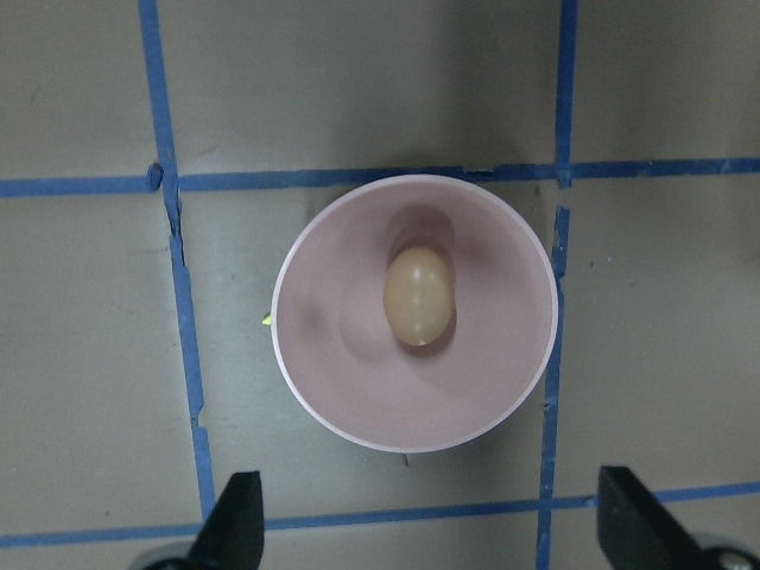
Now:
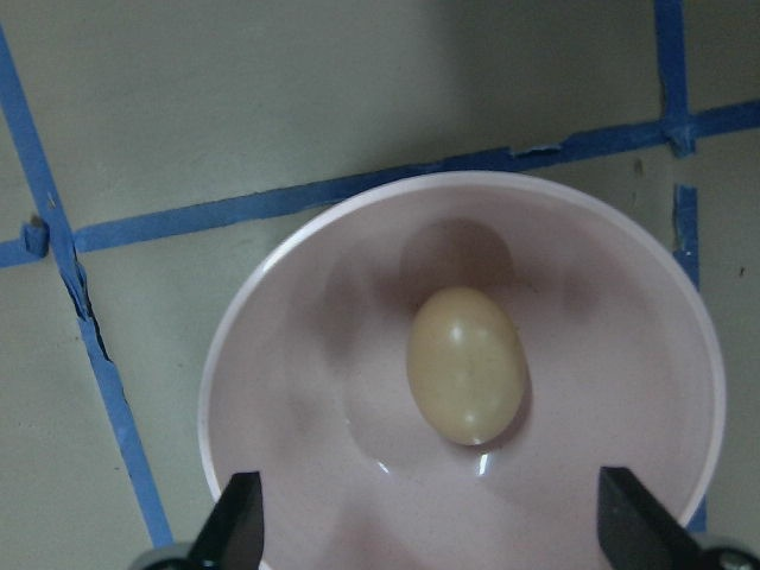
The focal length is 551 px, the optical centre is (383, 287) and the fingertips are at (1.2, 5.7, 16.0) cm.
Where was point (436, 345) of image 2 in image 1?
[403, 280]
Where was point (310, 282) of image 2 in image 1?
[335, 230]
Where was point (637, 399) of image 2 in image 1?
[514, 327]
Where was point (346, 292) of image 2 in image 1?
[353, 241]
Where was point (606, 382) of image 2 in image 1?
[499, 316]
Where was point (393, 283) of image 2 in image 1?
[381, 239]
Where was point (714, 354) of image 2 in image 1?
[555, 299]
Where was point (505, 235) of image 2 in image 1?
[453, 219]
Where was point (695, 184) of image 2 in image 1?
[569, 207]
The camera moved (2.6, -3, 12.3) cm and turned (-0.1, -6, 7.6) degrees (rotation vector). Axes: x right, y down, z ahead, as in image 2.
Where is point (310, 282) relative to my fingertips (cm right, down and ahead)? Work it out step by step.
Match in image 1: (335, 230)
Lens distortion: small
With the camera's turn undone = (335, 230) rotated by (0.1, 6, -7.6) degrees = (386, 232)
Shift in x = 386 - 310 = 76 px
Pixels from centre = 386 - 383 = 3 px
Depth = (focal length * move right - pixels from centre * move ahead) / shift = (551 * 2.6 - 3 * 12.3) / 76 = (1432.6 - 36.9) / 76 = 1395.7 / 76 = 18.4 cm
Right of the camera = (x - centre x) * depth / focal length = (310 - 383) * 18.4 / 551 = -2.4 cm
Down from the camera = (y - centre y) * depth / focal length = (282 - 287) * 18.4 / 551 = -0.2 cm
From the fingertips = (right, down, depth) - fingertips = (-2.4, -0.2, 18.4) - (1.2, 5.7, 16.0) = (-3.6, -5.9, 2.4) cm
Between the fingers? no
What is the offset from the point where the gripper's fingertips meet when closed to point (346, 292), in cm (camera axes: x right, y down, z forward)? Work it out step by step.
Match in image 1: (353, 241)
Lens distortion: small
With the camera's turn undone = (353, 241) rotated by (0.1, 6, -7.6) degrees = (405, 241)
Shift in x = 405 - 346 = 59 px
Pixels from centre = 405 - 383 = 22 px
Depth = (focal length * move right - pixels from centre * move ahead) / shift = (551 * 2.6 - 22 * 12.3) / 59 = (1432.6 - 270.6) / 59 = 1162 / 59 = 19.7 cm
Right of the camera = (x - centre x) * depth / focal length = (346 - 383) * 19.7 / 551 = -1.3 cm
Down from the camera = (y - centre y) * depth / focal length = (292 - 287) * 19.7 / 551 = 0.2 cm
From the fingertips = (right, down, depth) - fingertips = (-1.3, 0.2, 19.7) - (1.2, 5.7, 16.0) = (-2.5, -5.5, 3.7) cm
Between the fingers? no
